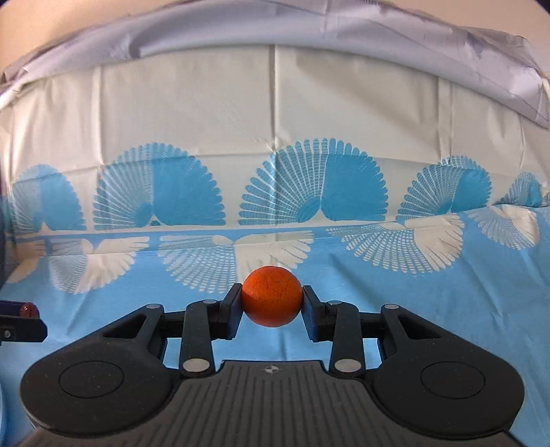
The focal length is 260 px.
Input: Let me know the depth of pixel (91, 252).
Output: ~42.3 cm
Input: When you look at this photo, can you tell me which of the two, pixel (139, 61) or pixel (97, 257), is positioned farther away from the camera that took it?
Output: Pixel (97, 257)
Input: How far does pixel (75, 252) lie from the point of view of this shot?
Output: ~42.0 cm
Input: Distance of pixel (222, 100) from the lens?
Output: ~37.3 cm
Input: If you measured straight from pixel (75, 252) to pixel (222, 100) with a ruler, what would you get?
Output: ~41.9 cm
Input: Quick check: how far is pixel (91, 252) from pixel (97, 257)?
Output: ~2.9 cm
